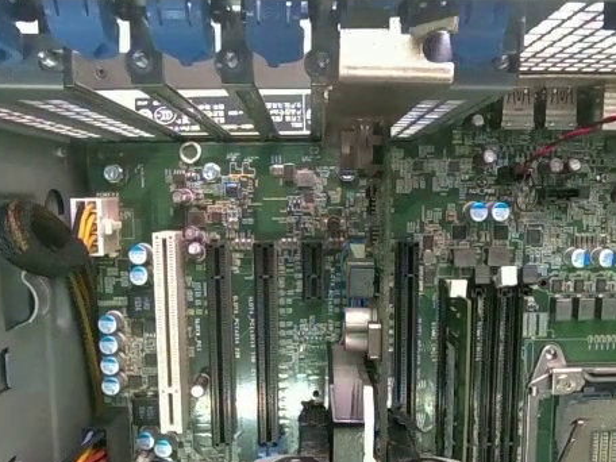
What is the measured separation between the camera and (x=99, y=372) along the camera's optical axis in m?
0.233

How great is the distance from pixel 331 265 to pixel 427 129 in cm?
7.2

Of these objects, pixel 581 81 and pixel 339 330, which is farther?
pixel 339 330

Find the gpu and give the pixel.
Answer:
(353, 376)

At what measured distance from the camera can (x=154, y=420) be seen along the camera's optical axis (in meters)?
0.235

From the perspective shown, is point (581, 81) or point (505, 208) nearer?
point (581, 81)

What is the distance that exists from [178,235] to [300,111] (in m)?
0.086

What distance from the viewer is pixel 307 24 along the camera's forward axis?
11.9 centimetres

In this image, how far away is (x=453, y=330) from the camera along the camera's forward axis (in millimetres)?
221

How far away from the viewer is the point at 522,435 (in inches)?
9.28

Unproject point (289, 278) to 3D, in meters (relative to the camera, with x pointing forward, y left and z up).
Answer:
(0.234, 0.008, -0.021)

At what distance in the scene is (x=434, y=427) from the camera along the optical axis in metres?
0.235

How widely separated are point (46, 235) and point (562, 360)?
0.219 metres

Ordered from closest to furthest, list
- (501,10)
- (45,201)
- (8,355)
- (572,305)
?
(501,10) → (8,355) → (45,201) → (572,305)

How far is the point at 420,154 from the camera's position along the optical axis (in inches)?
9.08

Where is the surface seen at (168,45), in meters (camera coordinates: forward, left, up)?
(0.112, 0.029, 0.038)

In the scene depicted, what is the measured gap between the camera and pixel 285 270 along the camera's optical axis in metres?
0.234

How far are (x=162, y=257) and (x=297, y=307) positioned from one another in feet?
0.201
